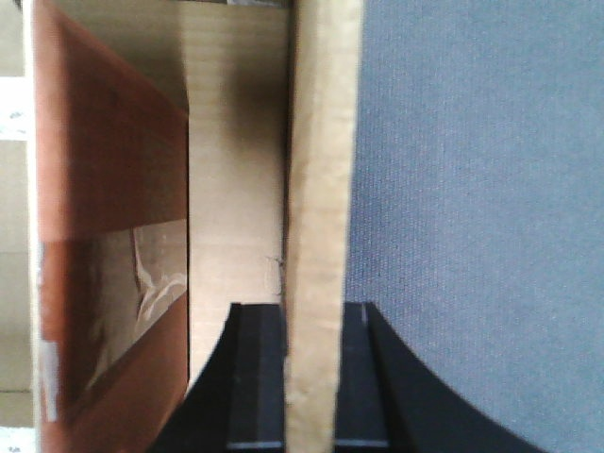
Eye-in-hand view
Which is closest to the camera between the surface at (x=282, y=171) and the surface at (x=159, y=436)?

surface at (x=159, y=436)

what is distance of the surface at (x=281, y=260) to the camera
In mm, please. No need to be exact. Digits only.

261

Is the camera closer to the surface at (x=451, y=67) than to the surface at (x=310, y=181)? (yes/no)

no

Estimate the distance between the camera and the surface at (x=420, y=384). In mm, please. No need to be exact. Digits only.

79

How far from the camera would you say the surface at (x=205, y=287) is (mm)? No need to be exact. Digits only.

256

